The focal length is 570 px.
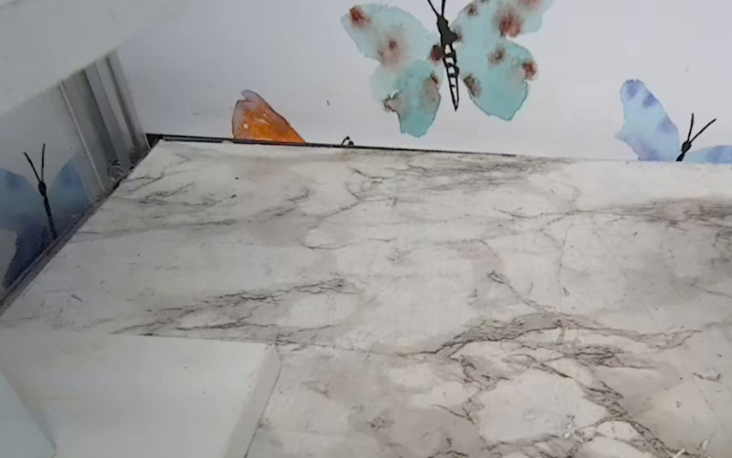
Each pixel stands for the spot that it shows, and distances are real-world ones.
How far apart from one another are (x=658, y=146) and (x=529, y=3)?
0.15m

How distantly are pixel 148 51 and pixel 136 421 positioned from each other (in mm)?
335

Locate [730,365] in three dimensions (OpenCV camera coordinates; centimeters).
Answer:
(17.8, 6.1, 24.6)

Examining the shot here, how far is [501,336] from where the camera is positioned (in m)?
0.28

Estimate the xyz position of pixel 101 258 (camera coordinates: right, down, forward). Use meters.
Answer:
(-0.142, 0.019, 0.367)

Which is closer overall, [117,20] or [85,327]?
[117,20]

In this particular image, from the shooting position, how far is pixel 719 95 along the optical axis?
42.1 centimetres

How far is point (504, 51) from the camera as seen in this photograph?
44.7 centimetres

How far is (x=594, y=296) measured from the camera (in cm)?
29.8

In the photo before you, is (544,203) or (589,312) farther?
(544,203)

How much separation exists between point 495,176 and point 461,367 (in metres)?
0.19

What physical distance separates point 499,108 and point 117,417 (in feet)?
1.11

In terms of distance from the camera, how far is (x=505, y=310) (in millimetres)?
296

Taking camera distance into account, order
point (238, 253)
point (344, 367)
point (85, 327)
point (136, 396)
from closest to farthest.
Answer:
point (136, 396)
point (344, 367)
point (85, 327)
point (238, 253)

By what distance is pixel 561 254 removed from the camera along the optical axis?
33.2 centimetres

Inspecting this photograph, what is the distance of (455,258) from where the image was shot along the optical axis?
0.34 m

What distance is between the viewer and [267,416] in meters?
0.26

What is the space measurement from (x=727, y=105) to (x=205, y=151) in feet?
1.31

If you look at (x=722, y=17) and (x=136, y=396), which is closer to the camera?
(x=136, y=396)

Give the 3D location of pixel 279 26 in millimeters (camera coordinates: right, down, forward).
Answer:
(-56, -134, 479)

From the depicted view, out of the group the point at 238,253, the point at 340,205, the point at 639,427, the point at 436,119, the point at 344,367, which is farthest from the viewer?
the point at 436,119

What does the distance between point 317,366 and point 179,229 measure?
0.494ft

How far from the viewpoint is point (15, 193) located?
1.505 feet
